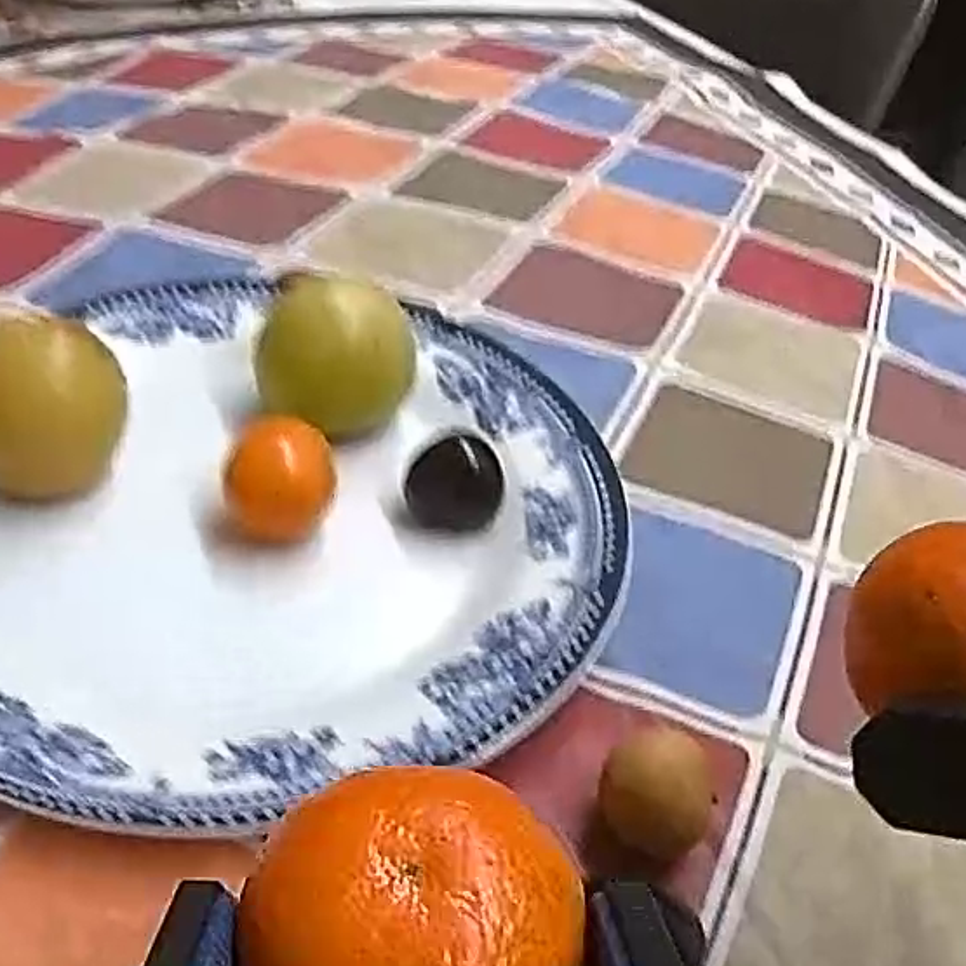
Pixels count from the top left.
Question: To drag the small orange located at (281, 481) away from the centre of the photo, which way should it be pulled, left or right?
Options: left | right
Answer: left

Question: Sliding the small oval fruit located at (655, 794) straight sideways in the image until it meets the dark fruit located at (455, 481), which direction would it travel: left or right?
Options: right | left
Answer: left

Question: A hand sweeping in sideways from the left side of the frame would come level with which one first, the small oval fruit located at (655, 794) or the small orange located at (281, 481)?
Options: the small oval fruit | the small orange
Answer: the small orange

